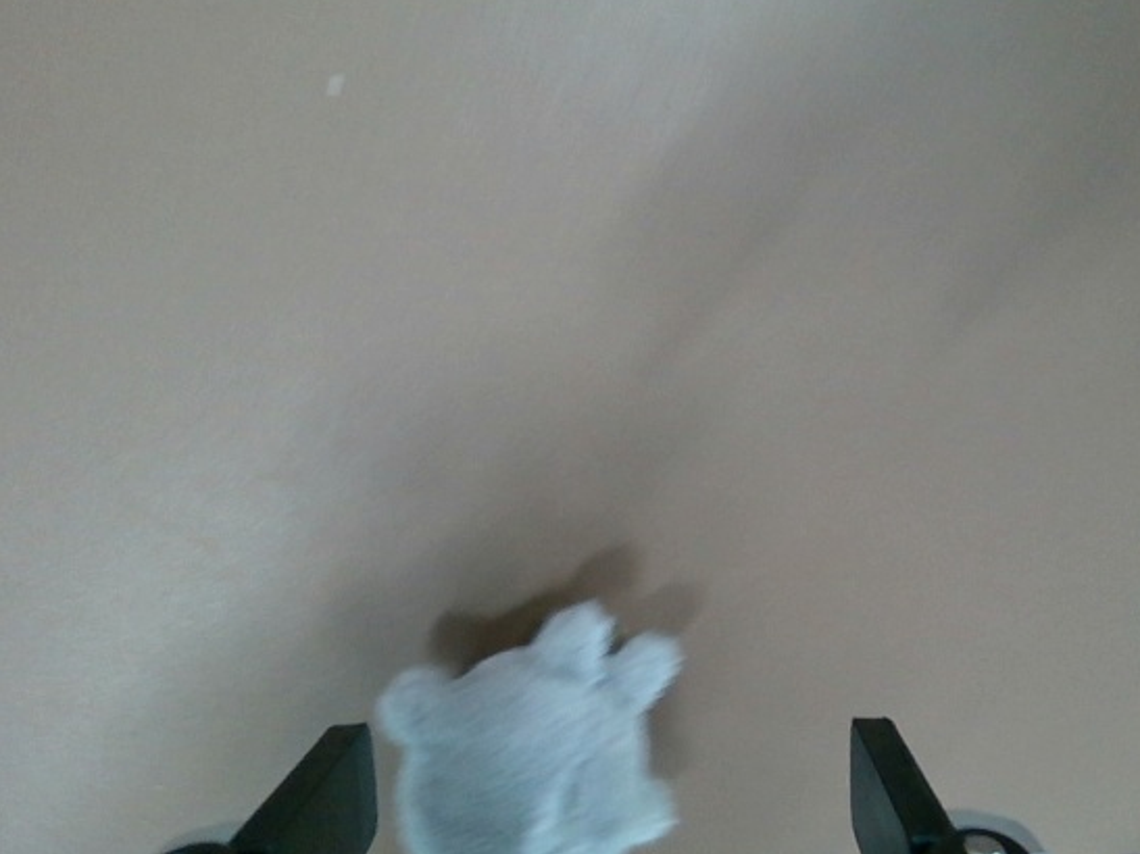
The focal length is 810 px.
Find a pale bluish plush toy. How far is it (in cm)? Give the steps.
Position in the image: (526, 796)
Edge pixels: (401, 833), (646, 740)
Apparent size = √((646 - 401)² + (833 - 740)²) = 262 px
Actual size ≈ 8.2 cm
Distance from the camera = focal length · actual size / apparent size = 810 · 8.2 / 262 = 25.4 cm
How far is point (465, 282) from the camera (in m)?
0.265
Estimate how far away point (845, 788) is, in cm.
33.6
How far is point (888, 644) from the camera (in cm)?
31.8
